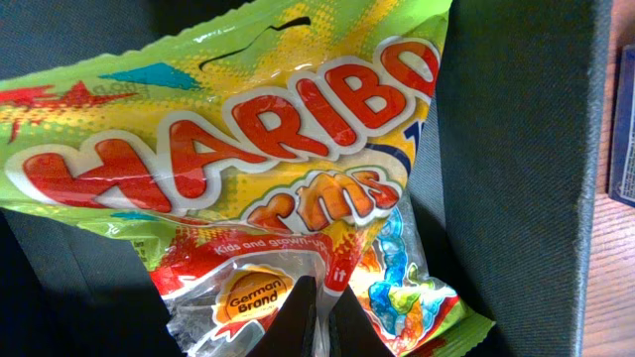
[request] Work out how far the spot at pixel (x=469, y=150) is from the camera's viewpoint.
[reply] 12.8 cm.
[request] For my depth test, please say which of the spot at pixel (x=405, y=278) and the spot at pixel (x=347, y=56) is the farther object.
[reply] The spot at pixel (x=405, y=278).
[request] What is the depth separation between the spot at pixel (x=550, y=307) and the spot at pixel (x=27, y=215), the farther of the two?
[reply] 3.5 cm.
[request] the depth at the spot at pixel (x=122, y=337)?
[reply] 15.7 cm.
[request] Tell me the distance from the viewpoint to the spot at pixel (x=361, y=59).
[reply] 10.8 cm.
